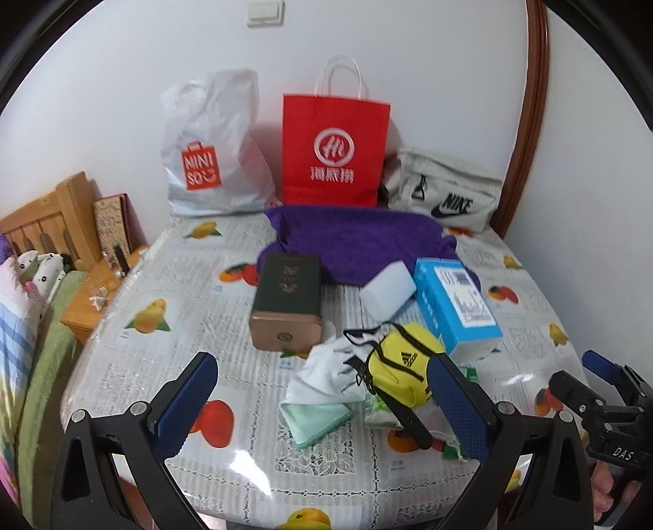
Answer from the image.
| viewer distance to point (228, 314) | 0.334 m. |
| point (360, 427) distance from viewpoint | 0.235 m. |
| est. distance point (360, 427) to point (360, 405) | 0.027 m. |
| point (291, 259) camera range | 0.335 m. |
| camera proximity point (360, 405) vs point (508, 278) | Point (360, 405). |
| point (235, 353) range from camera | 0.289 m. |
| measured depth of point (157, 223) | 0.696 m. |
